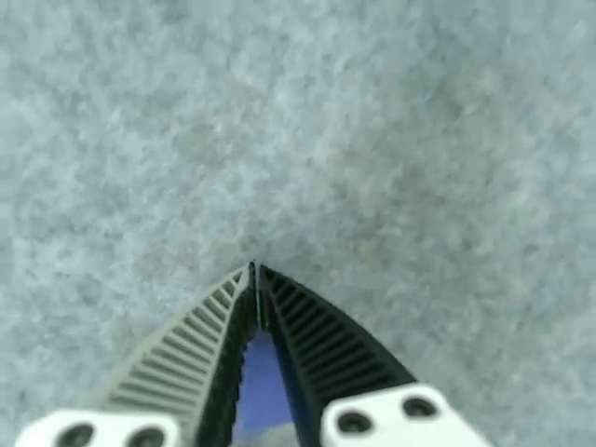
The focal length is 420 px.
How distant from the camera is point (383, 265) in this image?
13.9cm

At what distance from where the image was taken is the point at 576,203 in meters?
0.144

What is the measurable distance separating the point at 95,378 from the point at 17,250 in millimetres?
45

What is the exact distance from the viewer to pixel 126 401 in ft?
0.263

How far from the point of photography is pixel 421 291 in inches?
5.67

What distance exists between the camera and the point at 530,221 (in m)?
0.143

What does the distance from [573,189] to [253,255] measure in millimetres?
109

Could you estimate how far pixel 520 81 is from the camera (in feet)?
0.426

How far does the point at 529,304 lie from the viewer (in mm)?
152

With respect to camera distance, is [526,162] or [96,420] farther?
[526,162]

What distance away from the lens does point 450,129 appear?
13.0cm

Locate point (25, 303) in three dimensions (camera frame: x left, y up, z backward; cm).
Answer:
(7.6, -2.3, -12.2)

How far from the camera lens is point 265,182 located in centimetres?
12.5

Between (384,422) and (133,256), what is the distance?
0.084m

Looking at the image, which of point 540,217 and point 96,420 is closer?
point 96,420

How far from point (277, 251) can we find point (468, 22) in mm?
87

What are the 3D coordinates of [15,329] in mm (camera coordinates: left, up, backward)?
(80, -31, -124)

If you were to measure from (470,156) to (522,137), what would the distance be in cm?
1.8

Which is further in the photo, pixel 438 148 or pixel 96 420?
pixel 438 148

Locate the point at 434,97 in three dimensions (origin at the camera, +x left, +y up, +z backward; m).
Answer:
(-0.043, 0.037, -0.127)

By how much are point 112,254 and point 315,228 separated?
0.198ft
